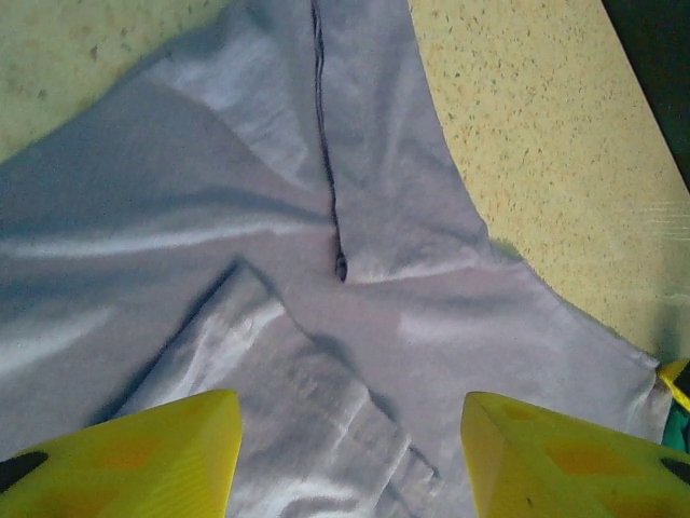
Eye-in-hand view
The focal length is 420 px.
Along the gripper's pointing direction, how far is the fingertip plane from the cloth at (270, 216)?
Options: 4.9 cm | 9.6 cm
9.6 cm
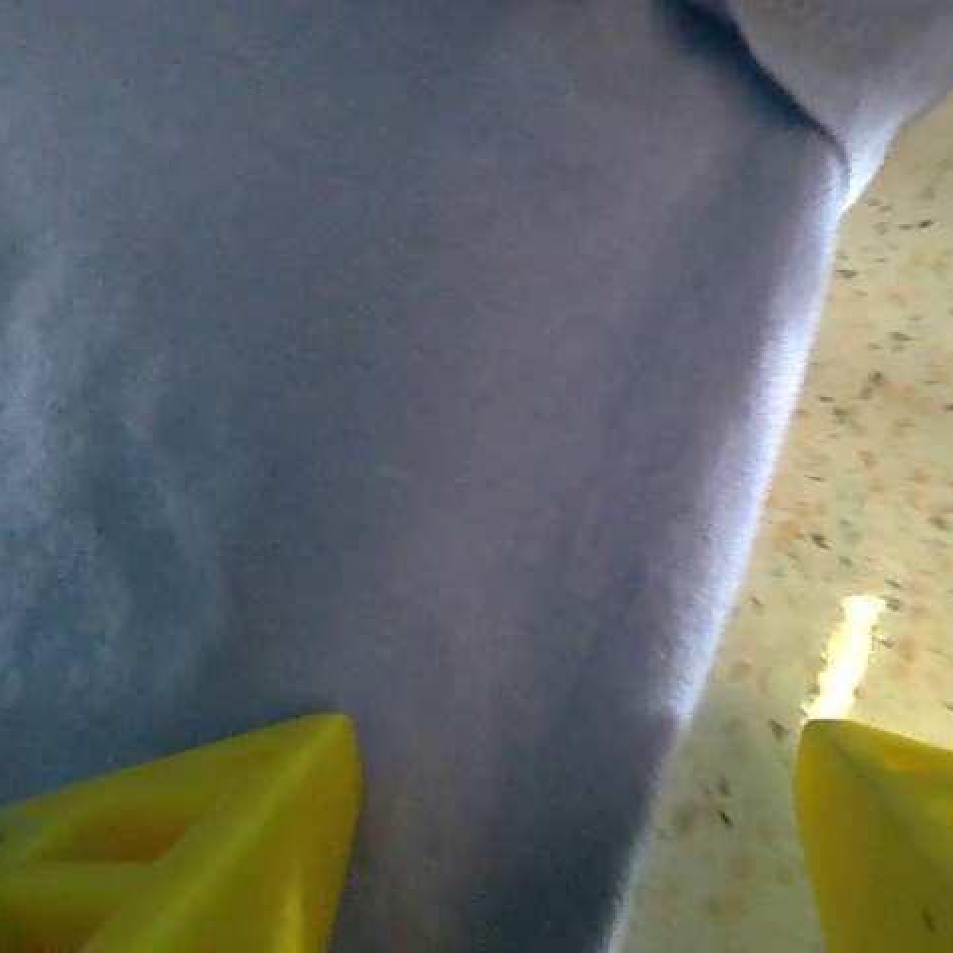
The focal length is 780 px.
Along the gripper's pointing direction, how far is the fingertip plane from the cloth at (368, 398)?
3.1 cm
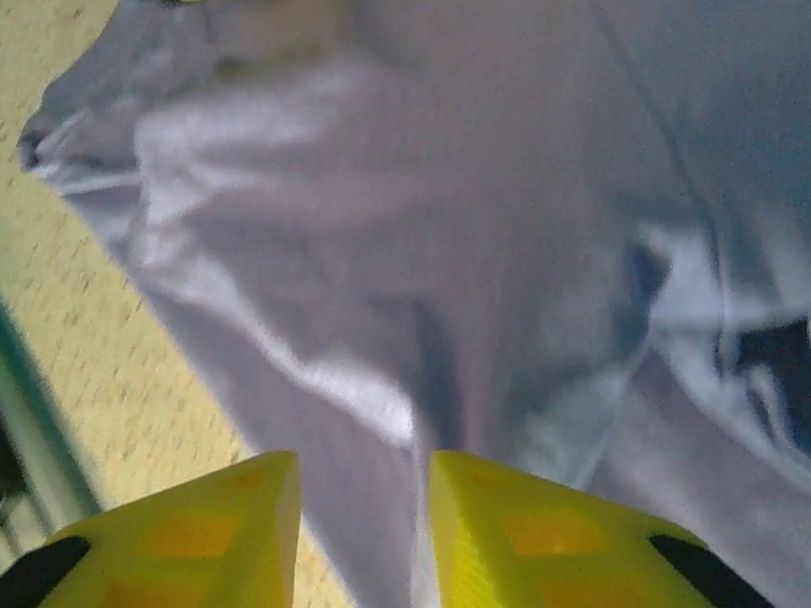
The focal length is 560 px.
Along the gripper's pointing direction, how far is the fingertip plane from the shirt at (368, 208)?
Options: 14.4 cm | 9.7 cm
9.7 cm
